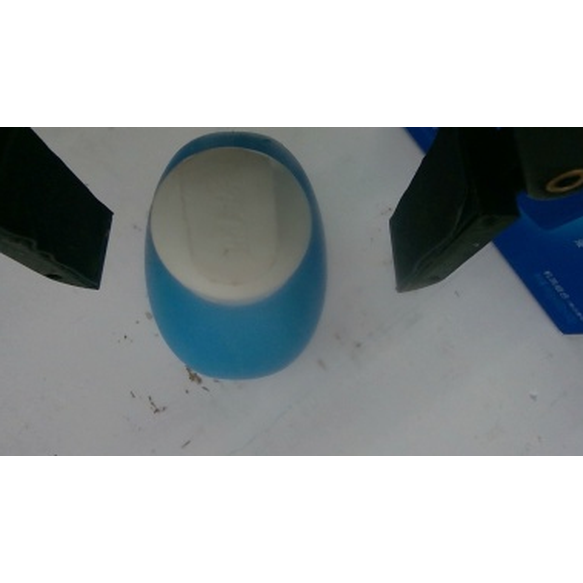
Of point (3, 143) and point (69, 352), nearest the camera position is point (3, 143).
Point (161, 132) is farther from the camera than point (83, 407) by 39 mm.
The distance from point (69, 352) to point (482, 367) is 312 mm.
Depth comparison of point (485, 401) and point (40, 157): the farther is point (485, 401).
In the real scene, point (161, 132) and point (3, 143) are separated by 231 mm, point to point.
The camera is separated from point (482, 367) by 263 mm.
